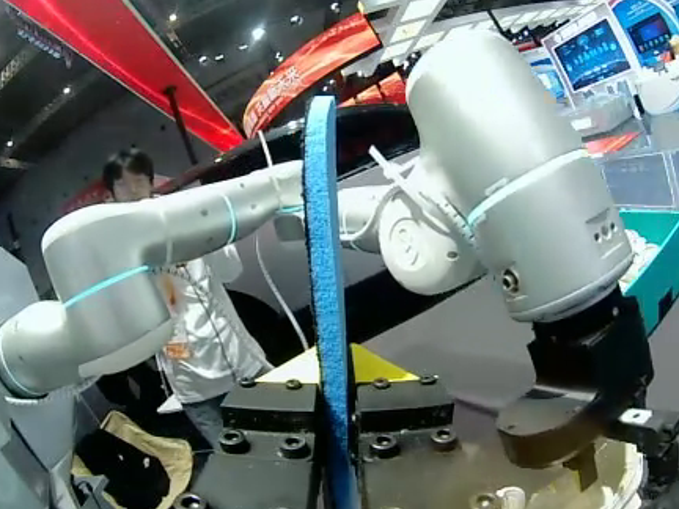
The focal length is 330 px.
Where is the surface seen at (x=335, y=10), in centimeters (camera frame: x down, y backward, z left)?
(-497.5, -549.1, 7.5)

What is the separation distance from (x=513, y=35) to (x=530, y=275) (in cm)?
933.1

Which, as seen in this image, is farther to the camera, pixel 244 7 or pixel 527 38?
pixel 527 38

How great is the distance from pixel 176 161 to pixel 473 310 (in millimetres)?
6674

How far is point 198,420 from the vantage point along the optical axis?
1.061 m

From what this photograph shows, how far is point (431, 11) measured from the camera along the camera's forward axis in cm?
581.5

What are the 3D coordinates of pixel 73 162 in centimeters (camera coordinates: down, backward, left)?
(-177.8, -511.5, 557.2)

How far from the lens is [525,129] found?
156 mm

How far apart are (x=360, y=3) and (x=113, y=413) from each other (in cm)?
745.0

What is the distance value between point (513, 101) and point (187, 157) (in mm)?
7018

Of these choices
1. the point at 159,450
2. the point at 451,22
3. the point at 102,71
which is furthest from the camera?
the point at 451,22

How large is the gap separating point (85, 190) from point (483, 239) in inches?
293.07

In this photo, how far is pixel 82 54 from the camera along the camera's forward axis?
3411 millimetres

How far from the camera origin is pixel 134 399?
2646 millimetres

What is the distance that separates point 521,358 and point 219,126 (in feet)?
23.704

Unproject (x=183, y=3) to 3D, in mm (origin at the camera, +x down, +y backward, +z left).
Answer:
(-4152, -3962, 2660)

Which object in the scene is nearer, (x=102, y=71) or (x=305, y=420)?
(x=305, y=420)

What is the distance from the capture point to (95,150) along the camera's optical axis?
17.277 ft

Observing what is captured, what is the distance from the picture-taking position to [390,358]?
2.773ft

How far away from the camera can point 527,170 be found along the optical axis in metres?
0.156

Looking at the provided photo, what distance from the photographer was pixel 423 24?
612.0cm

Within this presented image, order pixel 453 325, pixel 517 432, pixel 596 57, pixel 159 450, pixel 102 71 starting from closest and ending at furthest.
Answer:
pixel 517 432
pixel 453 325
pixel 159 450
pixel 102 71
pixel 596 57

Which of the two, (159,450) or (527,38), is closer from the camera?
(159,450)
